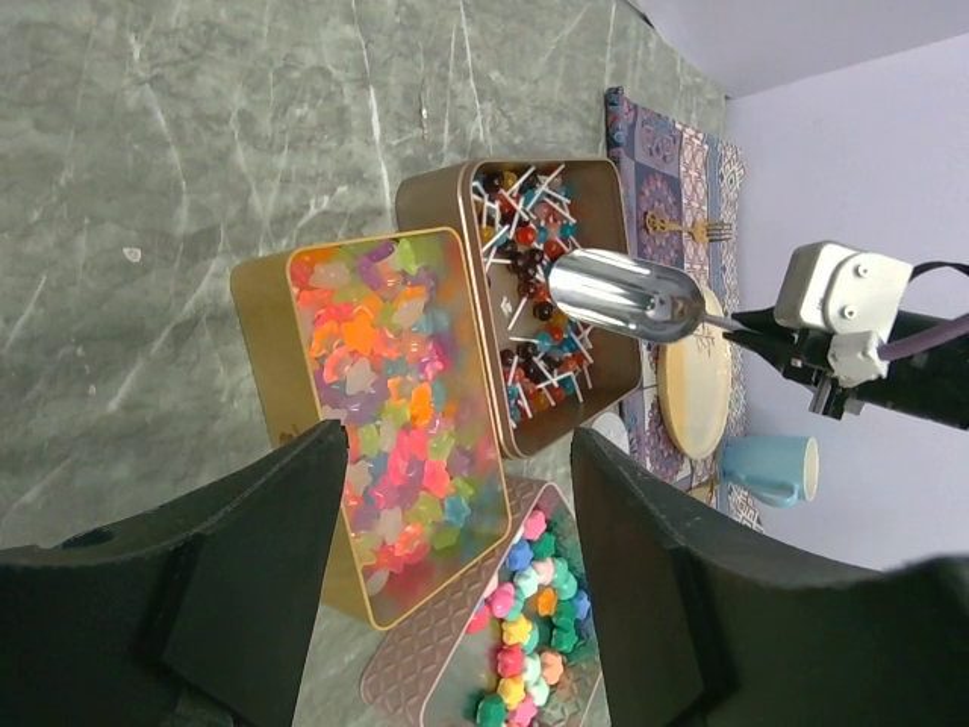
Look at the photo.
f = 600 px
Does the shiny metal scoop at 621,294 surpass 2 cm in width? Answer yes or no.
yes
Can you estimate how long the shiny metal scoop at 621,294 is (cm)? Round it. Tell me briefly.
Roughly 14 cm.
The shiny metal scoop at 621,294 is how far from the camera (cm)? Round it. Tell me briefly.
I'd estimate 41 cm.
